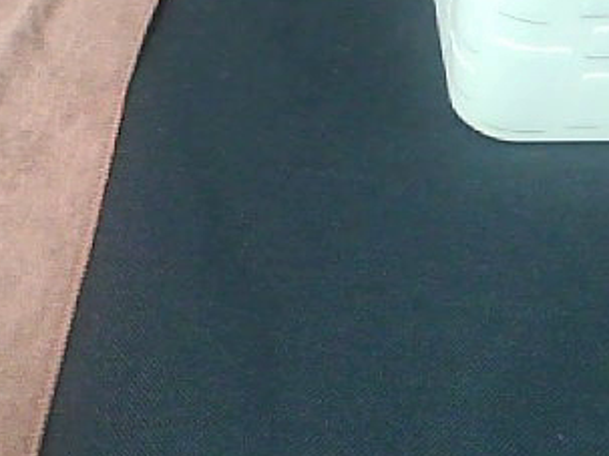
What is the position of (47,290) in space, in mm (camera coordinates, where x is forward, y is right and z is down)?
(429, -110, 27)

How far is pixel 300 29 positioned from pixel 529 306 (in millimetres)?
202

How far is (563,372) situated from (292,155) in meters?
0.162

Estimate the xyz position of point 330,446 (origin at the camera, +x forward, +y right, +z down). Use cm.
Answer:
(38.9, 1.0, 8.5)

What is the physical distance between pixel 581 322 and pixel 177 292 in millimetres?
173

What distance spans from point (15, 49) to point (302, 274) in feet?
0.666

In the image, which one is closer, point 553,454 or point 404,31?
point 553,454

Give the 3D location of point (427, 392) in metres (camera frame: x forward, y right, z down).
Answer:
(0.405, 0.049, 0.066)

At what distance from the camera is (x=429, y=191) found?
0.472 meters

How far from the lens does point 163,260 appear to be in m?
0.442

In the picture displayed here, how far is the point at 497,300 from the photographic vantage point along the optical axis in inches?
17.11

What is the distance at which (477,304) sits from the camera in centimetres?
43.3

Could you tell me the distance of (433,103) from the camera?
50.8 centimetres

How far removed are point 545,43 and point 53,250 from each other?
0.235m

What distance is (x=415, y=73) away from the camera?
20.52 inches

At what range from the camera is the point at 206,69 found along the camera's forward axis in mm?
518

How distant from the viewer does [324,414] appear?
39.8cm

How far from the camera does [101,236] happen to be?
0.449 m

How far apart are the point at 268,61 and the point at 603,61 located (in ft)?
0.552
